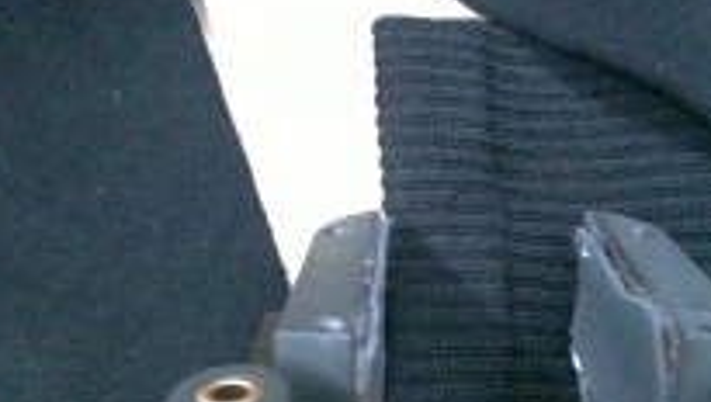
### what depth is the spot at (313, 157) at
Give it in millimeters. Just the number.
117

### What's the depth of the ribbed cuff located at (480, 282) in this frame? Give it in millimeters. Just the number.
100

